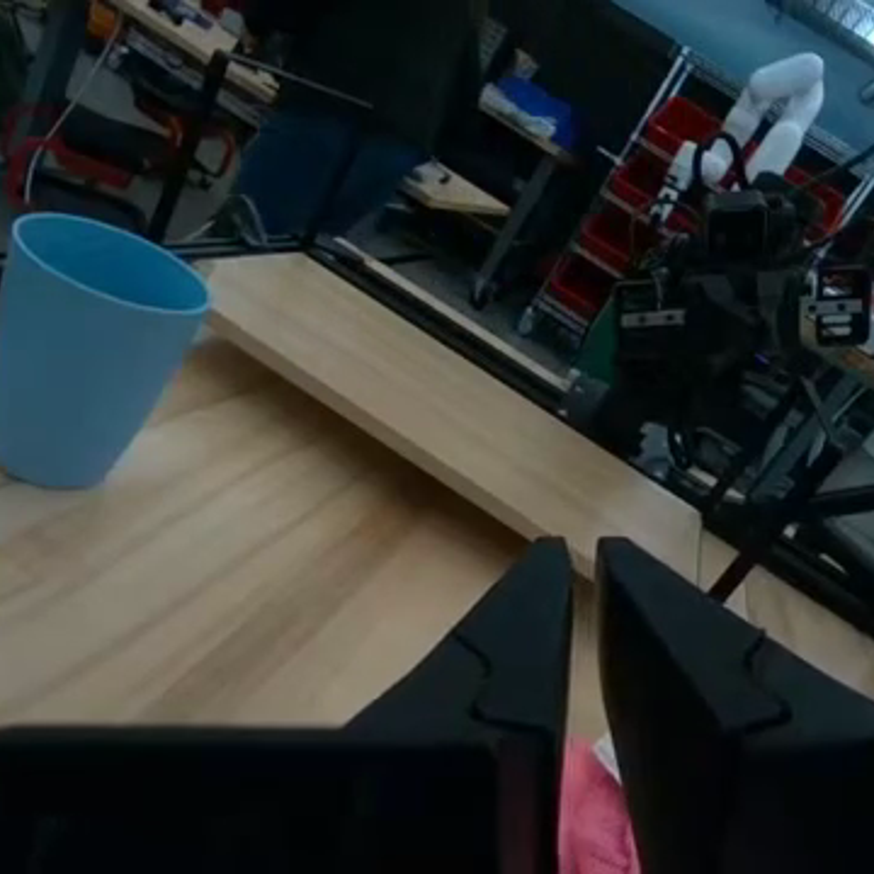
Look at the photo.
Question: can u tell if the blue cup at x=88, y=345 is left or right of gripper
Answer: I'd say left.

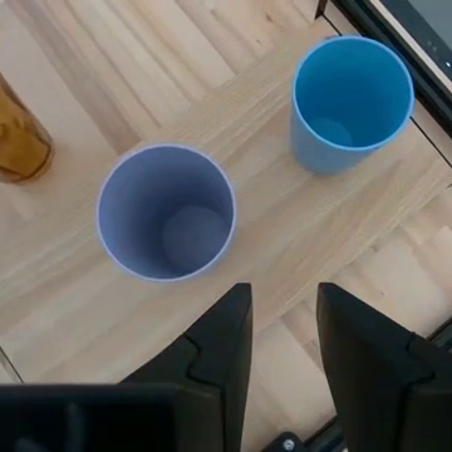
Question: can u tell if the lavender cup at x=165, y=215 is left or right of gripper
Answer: I'd say left.

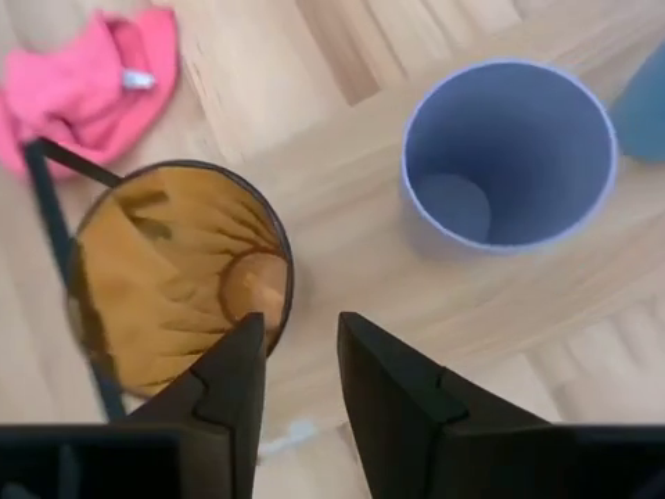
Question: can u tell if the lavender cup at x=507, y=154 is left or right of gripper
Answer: I'd say right.

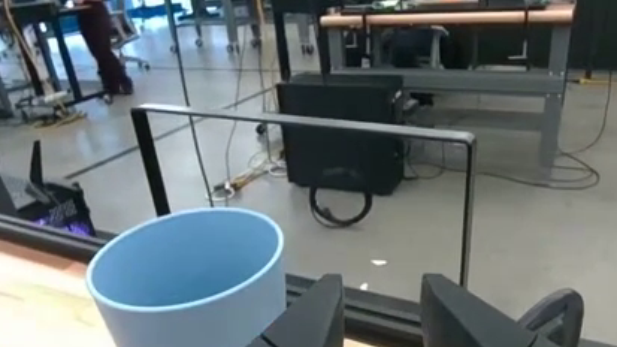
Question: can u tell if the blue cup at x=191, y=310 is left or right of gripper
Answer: I'd say left.

